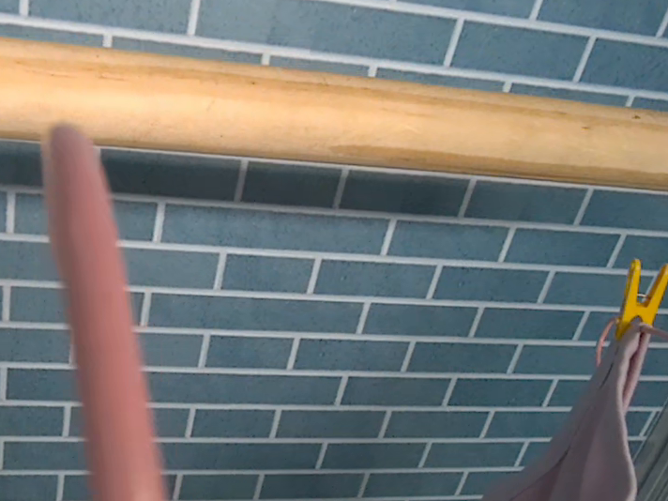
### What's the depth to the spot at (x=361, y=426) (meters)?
Roughly 0.71 meters.

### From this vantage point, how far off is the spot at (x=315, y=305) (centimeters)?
The depth is 61 centimeters.

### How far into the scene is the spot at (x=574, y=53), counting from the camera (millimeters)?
About 598 millimeters.

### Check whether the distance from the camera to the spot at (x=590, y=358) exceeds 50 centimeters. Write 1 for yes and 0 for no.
1

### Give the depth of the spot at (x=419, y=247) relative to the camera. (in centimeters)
About 63 centimeters.

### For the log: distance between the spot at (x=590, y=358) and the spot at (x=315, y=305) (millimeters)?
That's roughly 333 millimeters.

